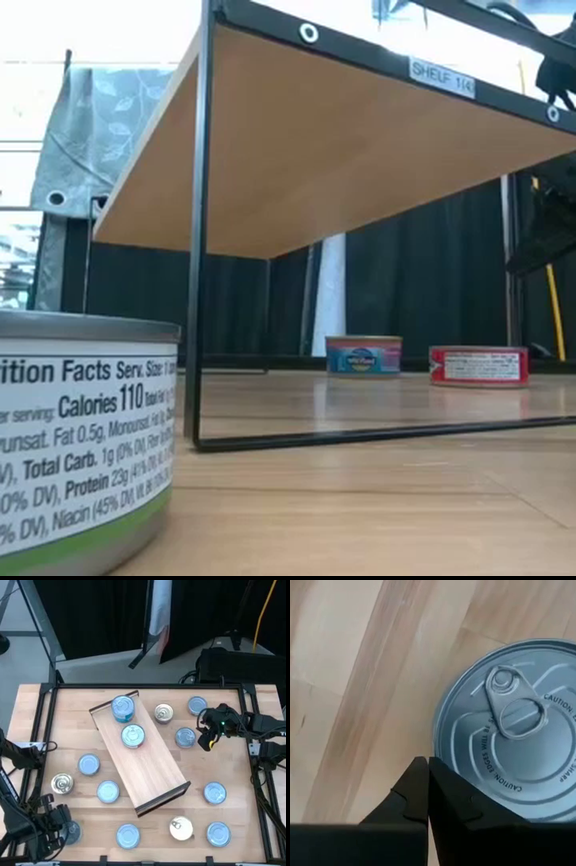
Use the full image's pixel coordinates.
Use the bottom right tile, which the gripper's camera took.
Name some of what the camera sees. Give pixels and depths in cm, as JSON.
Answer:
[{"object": "pull-tab tin", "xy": [541, 732], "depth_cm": 13.7}]

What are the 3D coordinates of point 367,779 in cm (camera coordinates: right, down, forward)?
(-4.0, 3.4, 15.1)

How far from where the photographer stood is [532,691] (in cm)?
13.4

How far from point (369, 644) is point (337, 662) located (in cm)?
2.1

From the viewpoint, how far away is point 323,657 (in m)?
0.140

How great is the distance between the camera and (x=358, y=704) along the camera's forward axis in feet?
0.476

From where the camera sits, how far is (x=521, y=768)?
0.451 ft

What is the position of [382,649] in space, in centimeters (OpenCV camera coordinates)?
(-2.9, -4.1, 14.3)

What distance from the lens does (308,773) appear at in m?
0.147

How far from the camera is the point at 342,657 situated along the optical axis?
141 mm

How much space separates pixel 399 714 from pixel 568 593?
11.3 cm

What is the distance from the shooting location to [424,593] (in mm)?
142

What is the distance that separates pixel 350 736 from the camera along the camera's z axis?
0.482 feet

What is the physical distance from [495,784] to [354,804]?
83 mm
